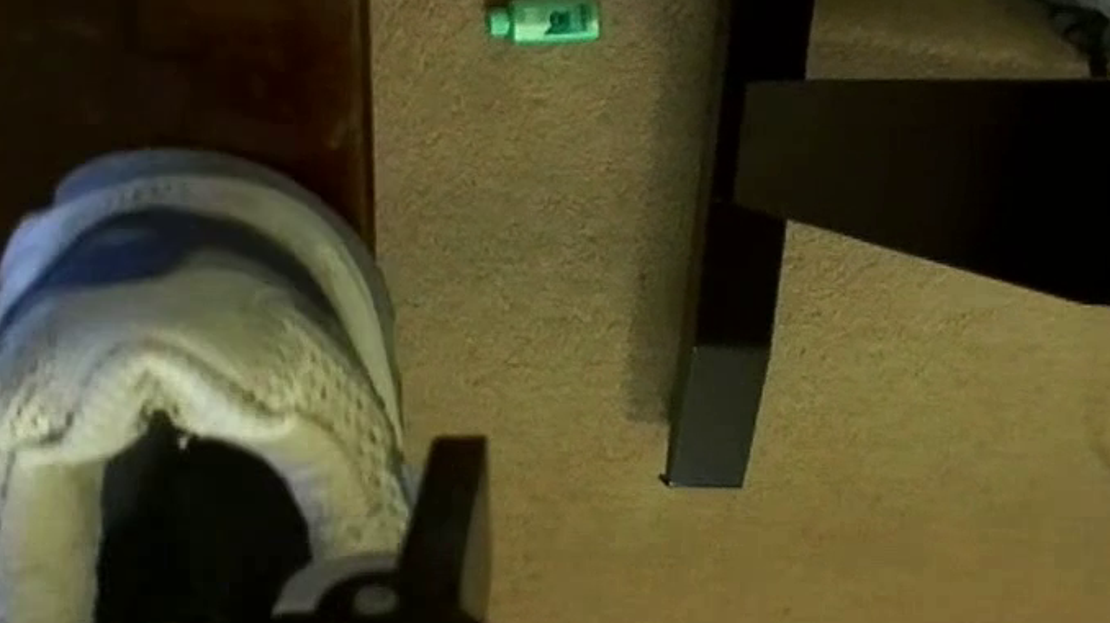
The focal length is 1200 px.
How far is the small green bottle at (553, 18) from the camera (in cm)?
105.9
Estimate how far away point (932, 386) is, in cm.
123.7
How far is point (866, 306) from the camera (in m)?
1.20
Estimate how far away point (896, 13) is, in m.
1.14
